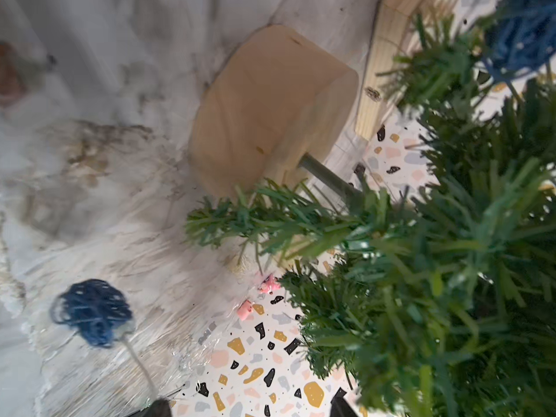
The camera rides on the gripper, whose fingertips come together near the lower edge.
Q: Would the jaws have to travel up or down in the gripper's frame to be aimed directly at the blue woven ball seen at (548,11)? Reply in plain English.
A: You'd move up.
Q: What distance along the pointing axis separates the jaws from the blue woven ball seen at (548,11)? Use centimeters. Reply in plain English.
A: It's 3.9 cm.
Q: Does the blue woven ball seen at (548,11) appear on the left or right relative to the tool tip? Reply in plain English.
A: Looks like right.
